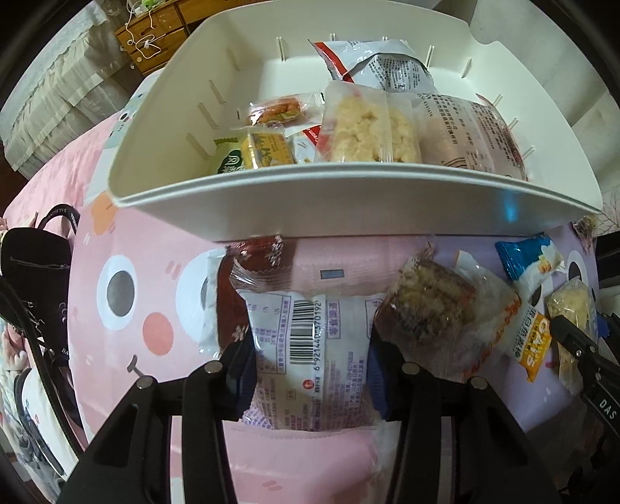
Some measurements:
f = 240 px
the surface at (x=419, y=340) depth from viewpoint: 11 cm.
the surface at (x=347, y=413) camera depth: 9 cm.
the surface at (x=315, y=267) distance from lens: 15 cm.
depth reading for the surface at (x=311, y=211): 11 cm.
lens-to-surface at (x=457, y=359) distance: 10 cm.
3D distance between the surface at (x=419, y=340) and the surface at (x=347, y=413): 6 cm.
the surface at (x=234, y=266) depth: 14 cm.
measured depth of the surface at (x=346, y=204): 10 cm.
